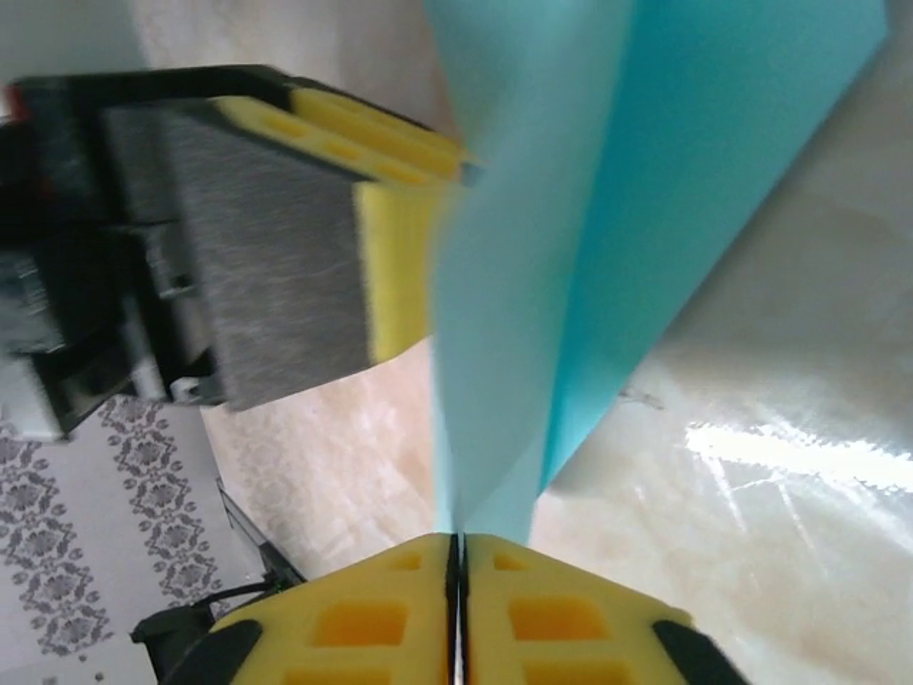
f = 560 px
As viewed from the wrist camera, by how much is the paper at [571, 214] above or below the gripper's line (cm)?
Answer: About 4.6 cm up.
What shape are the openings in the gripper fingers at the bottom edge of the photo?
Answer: Roughly rectangular
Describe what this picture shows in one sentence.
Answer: Two grippers with yellow fingers are close to a folded turquoise sheet above a pale, shiny, marbled surface, with a grey floral pattern visible at the lower left.
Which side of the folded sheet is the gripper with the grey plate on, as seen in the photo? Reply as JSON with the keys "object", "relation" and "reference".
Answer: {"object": "gripper with grey plate", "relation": "left of", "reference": "folded sheet"}
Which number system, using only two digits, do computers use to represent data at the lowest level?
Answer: Binary
